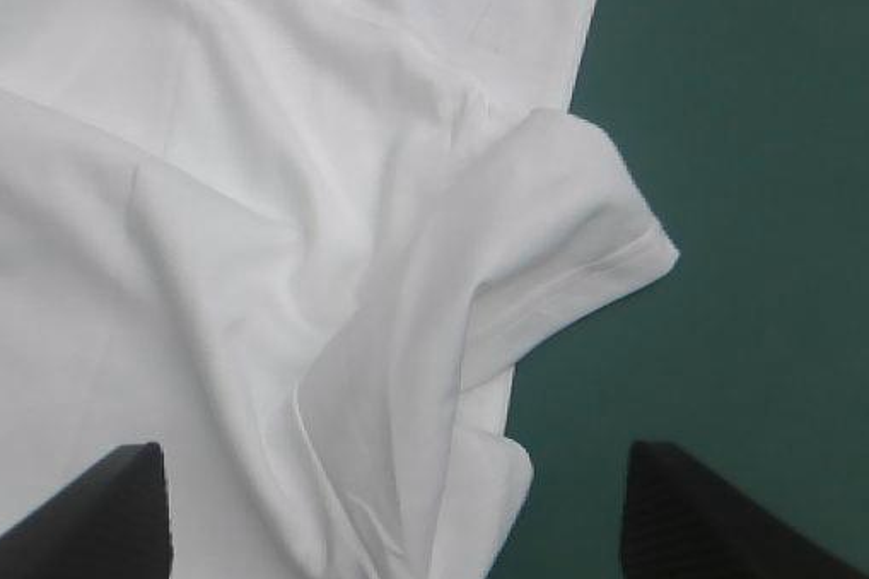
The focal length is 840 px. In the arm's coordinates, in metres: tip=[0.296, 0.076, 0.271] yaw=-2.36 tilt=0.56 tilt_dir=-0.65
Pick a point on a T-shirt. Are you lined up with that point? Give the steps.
T-shirt: at (171, 193)
Where the gripper would land: (419, 471)
Offset right in the picture ≈ -0.092 m
Offset up in the picture ≈ 0.096 m
Picture right, in the arm's axes = (cos(yaw), sin(yaw)) = (cos(-2.36), sin(-2.36)) = (-0.710, -0.704)
Picture up, in the arm's axes = (-sin(yaw), cos(yaw)) = (0.704, -0.710)
Move = offset right * picture right + offset up * picture up = -0.092 * (-0.710, -0.704) + 0.096 * (0.704, -0.710) = (0.133, -0.003) m
New position = tip + move = (0.296, 0.076) + (0.133, -0.003) = (0.429, 0.073) m
Distance to move = sqrt(0.133^2 + (-0.003)^2) = 0.133 m
Lined up (within 0.02 m)? 0.133 >= 0.02, so no
